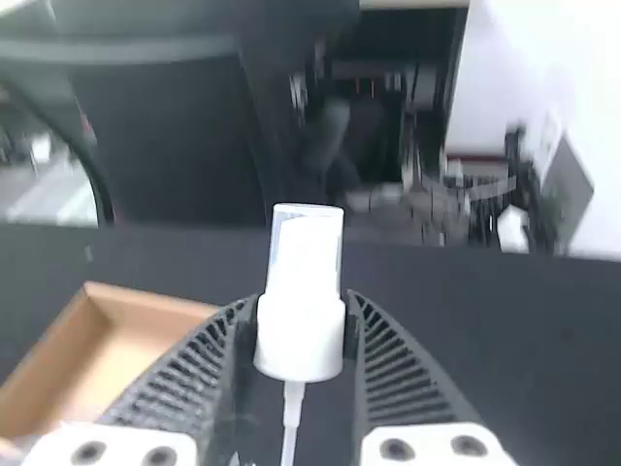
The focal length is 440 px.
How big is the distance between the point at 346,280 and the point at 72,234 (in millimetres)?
357

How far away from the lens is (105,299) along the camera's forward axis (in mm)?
427

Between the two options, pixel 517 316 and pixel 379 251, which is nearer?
pixel 517 316

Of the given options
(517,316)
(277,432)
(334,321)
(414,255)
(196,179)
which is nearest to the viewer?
(334,321)

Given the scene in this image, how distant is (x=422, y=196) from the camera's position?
156.7cm

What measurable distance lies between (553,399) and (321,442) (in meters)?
0.19

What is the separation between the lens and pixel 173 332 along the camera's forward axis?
433 mm

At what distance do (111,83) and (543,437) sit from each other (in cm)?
64.0

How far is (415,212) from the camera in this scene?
59.56 inches

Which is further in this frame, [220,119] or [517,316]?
[220,119]

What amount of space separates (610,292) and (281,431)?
0.34 m

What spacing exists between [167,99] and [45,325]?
332mm

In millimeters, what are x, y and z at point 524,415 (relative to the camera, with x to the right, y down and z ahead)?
(176, 149, 353)

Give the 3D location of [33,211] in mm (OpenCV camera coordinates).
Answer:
(-1077, -68, 1752)

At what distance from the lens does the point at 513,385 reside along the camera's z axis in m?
0.37

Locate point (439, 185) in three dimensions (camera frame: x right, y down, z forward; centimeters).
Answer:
(48.6, -15.3, 159.0)

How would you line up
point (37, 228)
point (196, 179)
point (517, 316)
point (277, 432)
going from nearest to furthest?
point (277, 432) < point (517, 316) < point (37, 228) < point (196, 179)

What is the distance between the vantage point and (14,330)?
46.0cm

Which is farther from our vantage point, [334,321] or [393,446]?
[334,321]

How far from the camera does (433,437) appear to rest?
7.6 centimetres

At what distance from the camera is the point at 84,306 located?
42.5 cm

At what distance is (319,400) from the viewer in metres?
0.38

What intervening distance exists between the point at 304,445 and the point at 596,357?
0.26 metres
